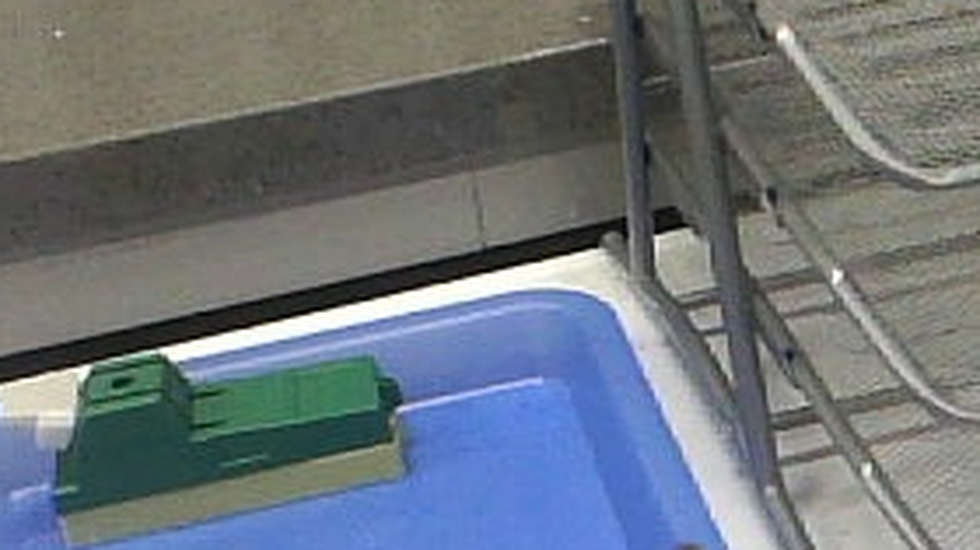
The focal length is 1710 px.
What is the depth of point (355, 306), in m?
0.736
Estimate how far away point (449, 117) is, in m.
0.715
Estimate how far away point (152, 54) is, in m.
0.764
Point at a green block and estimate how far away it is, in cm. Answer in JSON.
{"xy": [169, 453], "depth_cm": 58.8}
